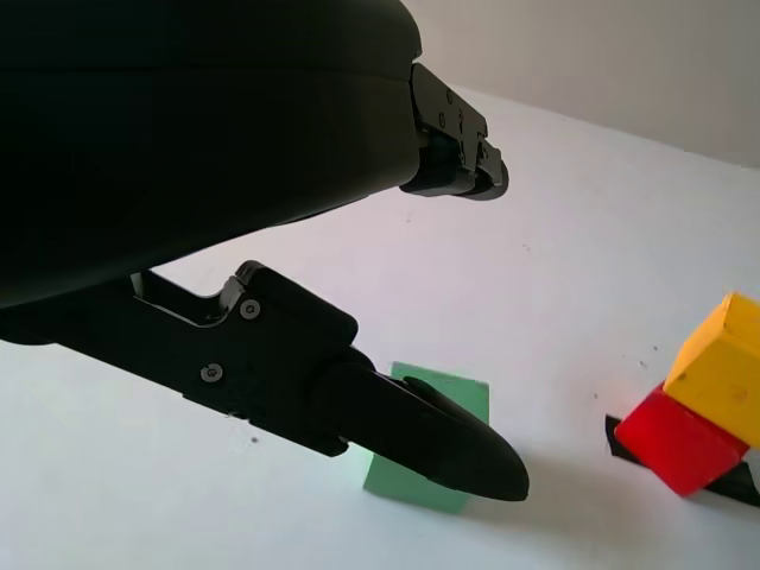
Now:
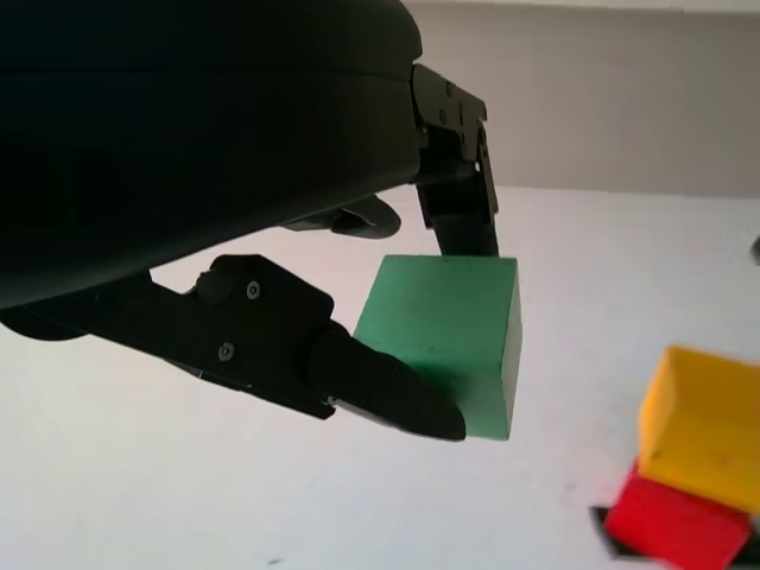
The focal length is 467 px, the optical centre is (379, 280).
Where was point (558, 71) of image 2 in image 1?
[717, 37]
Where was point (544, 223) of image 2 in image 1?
[646, 191]
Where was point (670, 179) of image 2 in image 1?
out of view
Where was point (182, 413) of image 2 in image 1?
[286, 258]
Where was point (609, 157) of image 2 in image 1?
[743, 143]
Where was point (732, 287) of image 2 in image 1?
out of view
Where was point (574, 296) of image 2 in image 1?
[652, 261]
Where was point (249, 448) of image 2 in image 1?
[334, 297]
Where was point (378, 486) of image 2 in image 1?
[430, 353]
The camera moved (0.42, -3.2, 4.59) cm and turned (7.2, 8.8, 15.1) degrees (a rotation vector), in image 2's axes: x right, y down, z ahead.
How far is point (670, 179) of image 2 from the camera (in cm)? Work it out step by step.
Same point in image 1: out of view, so can't triangulate
Depth by eye ≈ 65.6 cm
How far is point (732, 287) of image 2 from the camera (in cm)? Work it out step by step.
Same point in image 1: out of view, so can't triangulate
Depth by eye ≈ 44.1 cm
